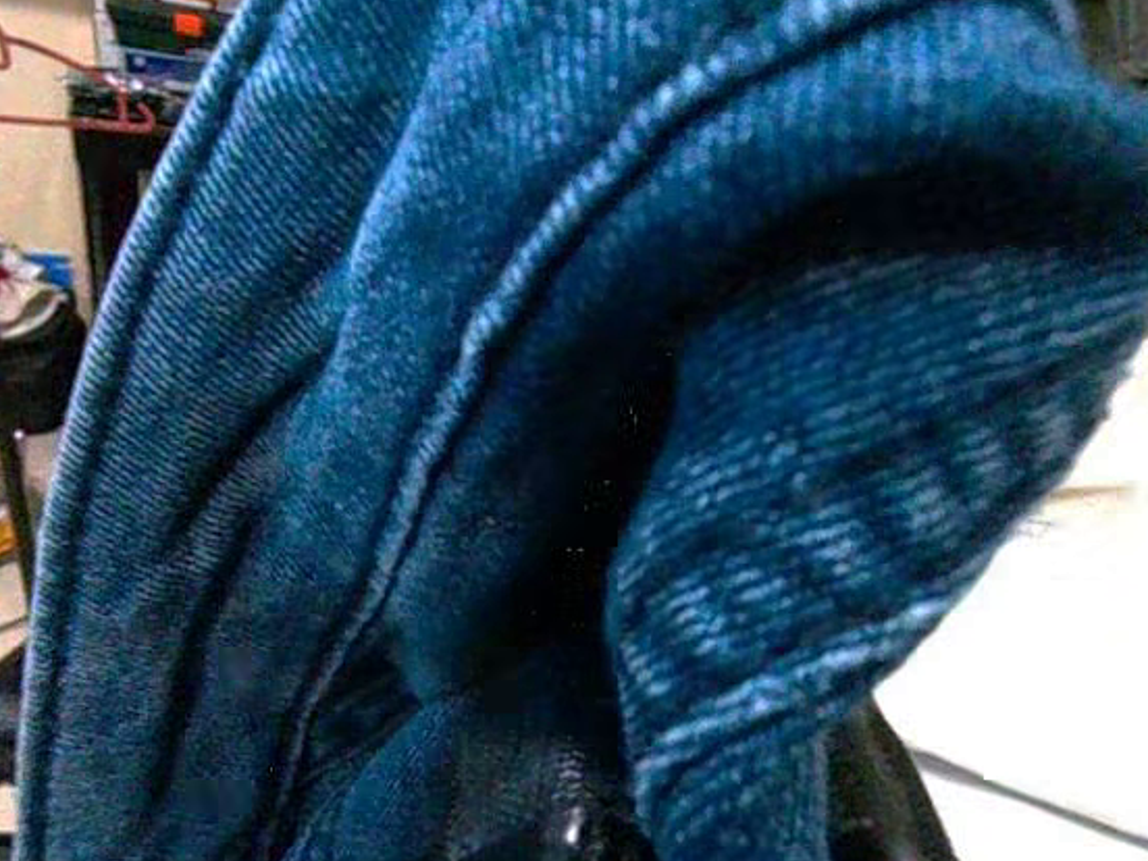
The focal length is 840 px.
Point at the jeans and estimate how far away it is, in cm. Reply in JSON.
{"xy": [545, 396], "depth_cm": 5.9}
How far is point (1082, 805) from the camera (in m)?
0.26
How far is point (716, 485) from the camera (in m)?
0.06
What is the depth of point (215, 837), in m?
0.10
